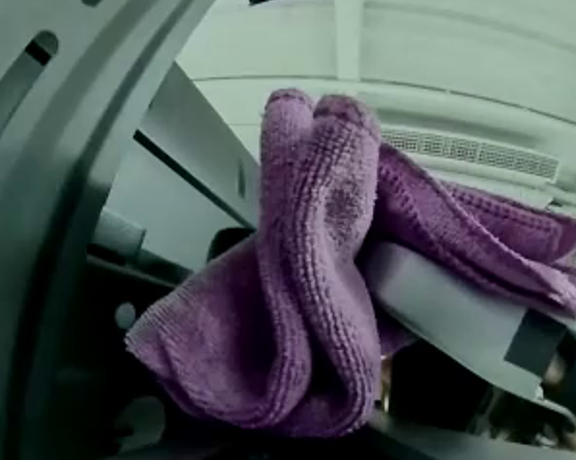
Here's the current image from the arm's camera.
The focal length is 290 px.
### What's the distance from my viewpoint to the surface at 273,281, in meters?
approx. 0.080 meters

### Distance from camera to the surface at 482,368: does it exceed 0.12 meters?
no

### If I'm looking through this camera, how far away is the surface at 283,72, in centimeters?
approx. 169.1 centimeters

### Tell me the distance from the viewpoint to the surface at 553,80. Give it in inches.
approx. 45.5 inches

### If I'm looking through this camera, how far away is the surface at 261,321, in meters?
approx. 0.087 meters

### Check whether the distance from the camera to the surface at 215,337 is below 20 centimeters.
yes

